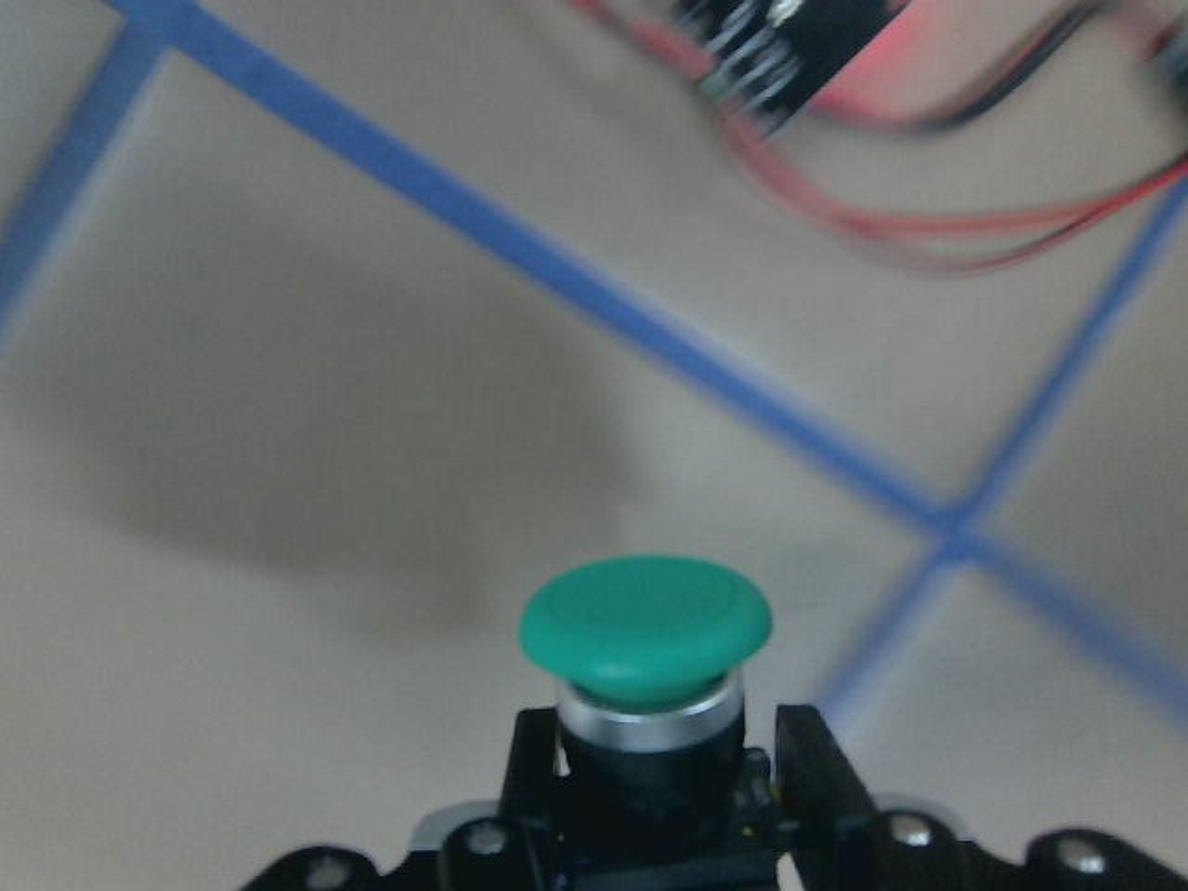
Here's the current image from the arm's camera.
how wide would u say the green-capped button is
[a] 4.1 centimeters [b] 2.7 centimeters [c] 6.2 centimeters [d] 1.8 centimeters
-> a
